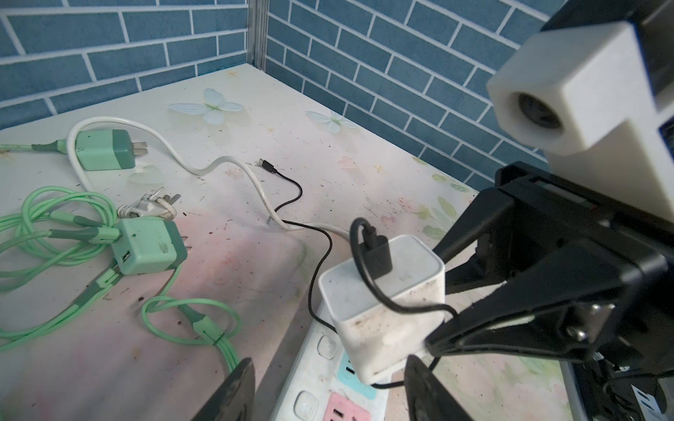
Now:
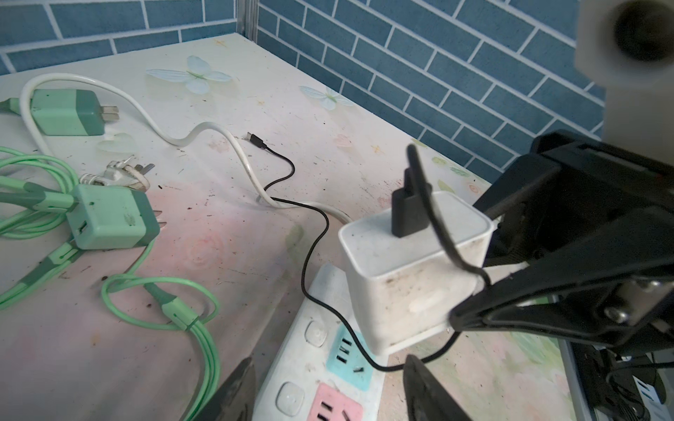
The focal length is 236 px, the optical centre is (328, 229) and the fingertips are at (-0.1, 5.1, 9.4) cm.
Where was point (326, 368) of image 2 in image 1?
[337, 378]
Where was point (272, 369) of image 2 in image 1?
[289, 380]
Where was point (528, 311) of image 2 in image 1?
[499, 333]
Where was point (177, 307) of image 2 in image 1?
[205, 325]
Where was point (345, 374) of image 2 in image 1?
[354, 384]
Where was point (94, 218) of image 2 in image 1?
[136, 248]
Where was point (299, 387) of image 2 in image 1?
[313, 395]
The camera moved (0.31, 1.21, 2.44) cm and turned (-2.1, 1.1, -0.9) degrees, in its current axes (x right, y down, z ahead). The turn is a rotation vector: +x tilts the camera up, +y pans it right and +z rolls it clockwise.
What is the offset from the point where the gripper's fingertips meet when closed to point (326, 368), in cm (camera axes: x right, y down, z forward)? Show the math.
In image 1: (337, 378)
Lens distortion: small
With the camera's turn undone = (337, 378) rotated by (2.1, -1.1, 0.9) degrees = (330, 366)
Parallax in x = 330 - 326 = 4 px, too small to triangulate
Depth ≈ 16.8 cm
Right of the camera ≈ 0.0 cm
Down from the camera ≈ 9.2 cm
From the fingertips = (right, down, depth) - fingertips = (0.0, 9.2, 16.8) - (-0.1, 5.1, 9.4) = (0.1, 4.1, 7.4) cm
Between the fingers? no
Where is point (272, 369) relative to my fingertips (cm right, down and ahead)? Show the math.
In image 1: (289, 380)
Lens distortion: small
With the camera's turn undone = (289, 380) rotated by (2.1, -1.1, 0.9) degrees = (283, 368)
Parallax in x = 283 - 272 = 11 px
Pixels from centre = 283 - 328 = -45 px
Depth = (focal length * move right - pixels from centre * move ahead) / parallax = (236 * 0.31 - (-45) * 2.44) / 11 = (73.16 - (-109.8)) / 11 = 182.96 / 11 = 16.6 cm
Right of the camera ≈ -3.9 cm
Down from the camera ≈ 9.1 cm
From the fingertips = (right, down, depth) - fingertips = (-3.9, 9.1, 16.6) - (-0.1, 5.1, 9.4) = (-3.8, 4.0, 7.2) cm
Between the fingers? no
